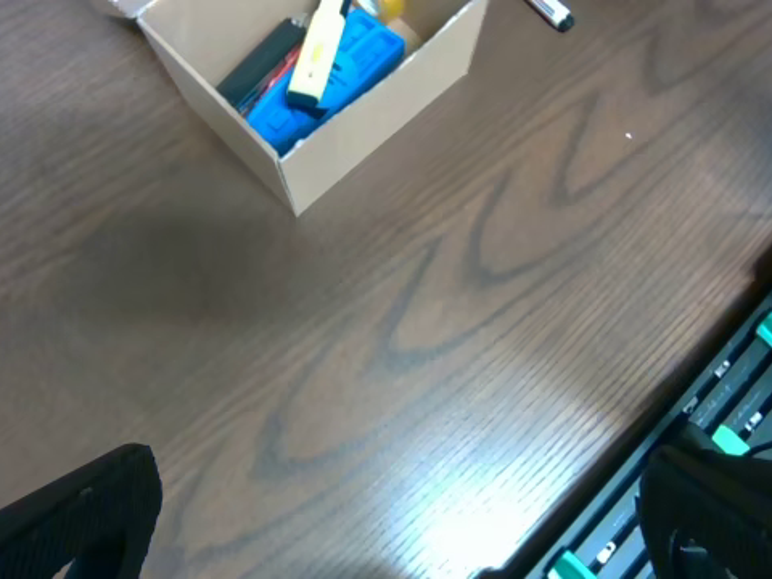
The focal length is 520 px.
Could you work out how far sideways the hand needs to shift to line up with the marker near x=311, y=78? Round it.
left: 6 cm
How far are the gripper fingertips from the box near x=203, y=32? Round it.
around 38 cm
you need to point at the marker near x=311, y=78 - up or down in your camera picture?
up
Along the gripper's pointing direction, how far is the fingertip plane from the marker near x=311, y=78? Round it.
around 34 cm
